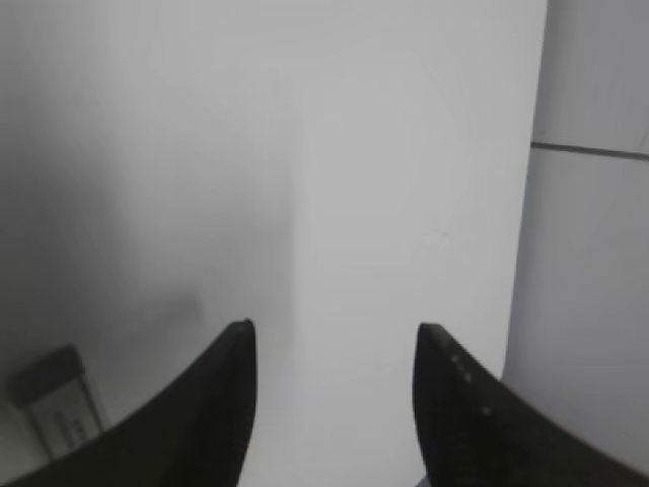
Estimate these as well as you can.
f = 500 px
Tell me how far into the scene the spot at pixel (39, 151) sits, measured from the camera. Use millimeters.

About 110 millimetres.

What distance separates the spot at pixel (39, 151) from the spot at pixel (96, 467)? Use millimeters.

About 73 millimetres.

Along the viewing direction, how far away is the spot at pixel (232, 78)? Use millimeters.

About 146 millimetres.

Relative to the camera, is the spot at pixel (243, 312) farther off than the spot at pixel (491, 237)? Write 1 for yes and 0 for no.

0

